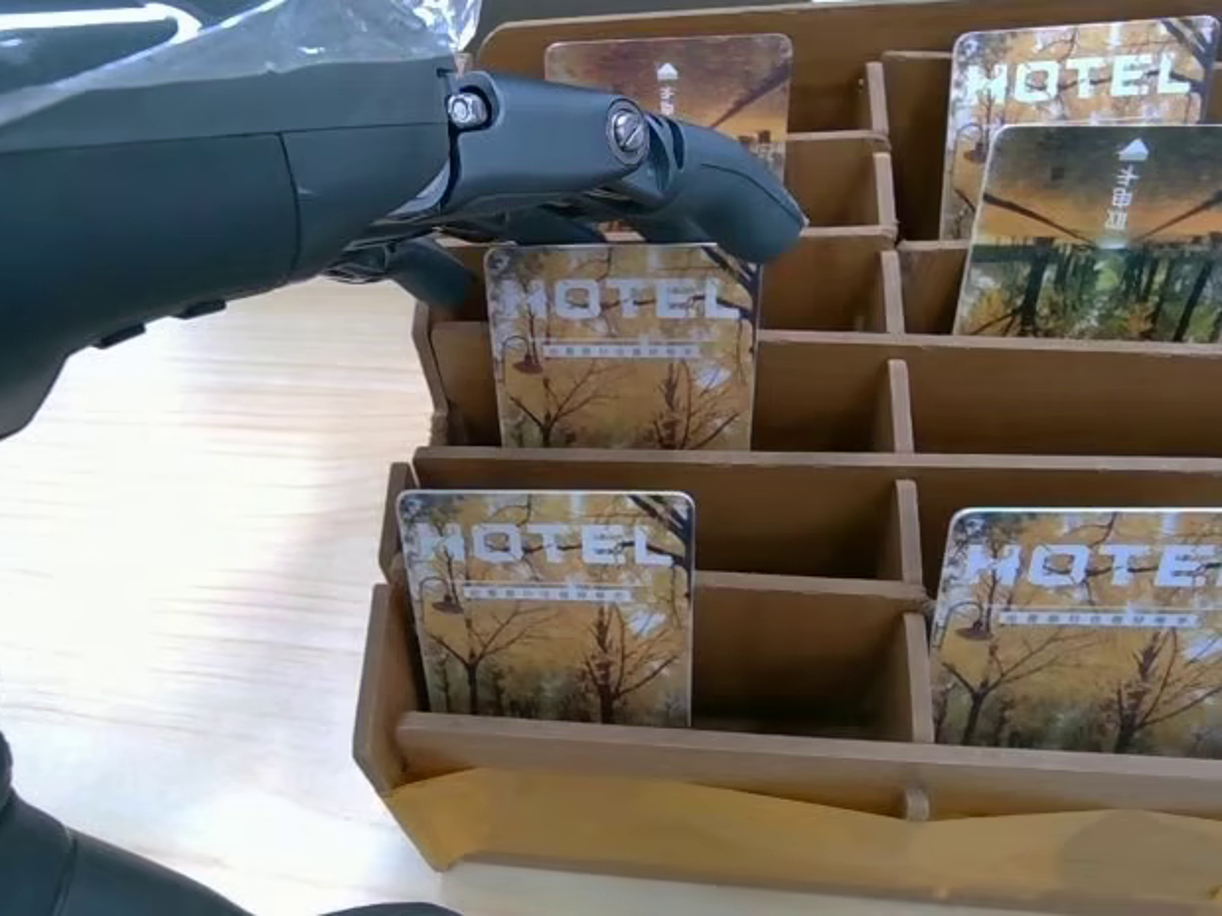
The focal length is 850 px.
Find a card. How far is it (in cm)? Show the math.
Position in the image: (551, 571)
Opposite edges: (416, 606), (690, 609)
Apparent size = √((690 − 416)² + (609 − 606)²) = 274 px
True size ≈ 5.0 cm
Distance from the camera = focal length × true size ÷ apparent size = 850 × 5.0 ÷ 274 = 15.5 cm
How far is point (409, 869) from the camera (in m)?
0.200
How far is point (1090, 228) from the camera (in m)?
0.167
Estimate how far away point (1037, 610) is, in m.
0.142
